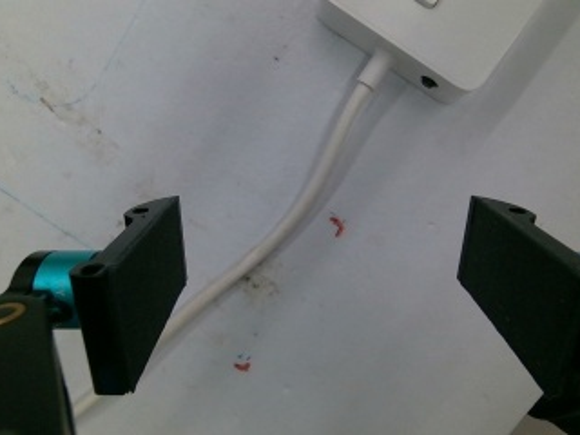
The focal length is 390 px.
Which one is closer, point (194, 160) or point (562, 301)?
point (562, 301)

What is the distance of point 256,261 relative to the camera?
214 millimetres

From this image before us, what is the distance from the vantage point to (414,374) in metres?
0.217

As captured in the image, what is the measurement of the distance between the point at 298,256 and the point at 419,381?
0.318 ft

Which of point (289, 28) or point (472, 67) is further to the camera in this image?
point (289, 28)

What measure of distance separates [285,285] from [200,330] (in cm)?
5.6

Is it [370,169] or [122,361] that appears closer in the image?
[122,361]

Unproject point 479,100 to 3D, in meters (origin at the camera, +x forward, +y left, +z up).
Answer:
(0.200, -0.097, 0.060)

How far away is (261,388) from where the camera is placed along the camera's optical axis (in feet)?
0.734

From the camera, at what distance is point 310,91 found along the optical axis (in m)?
0.205

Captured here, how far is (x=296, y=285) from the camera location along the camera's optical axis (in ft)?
0.709

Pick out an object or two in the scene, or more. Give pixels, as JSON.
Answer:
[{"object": "cord", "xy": [303, 205]}]

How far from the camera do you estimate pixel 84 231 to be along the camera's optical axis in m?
0.221

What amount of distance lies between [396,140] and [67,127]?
17.9cm

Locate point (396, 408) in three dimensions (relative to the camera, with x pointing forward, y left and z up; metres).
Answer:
(0.219, -0.059, -0.107)

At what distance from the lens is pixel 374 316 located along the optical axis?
21.5 centimetres

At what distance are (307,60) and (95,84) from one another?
0.116m

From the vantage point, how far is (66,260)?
0.083 meters
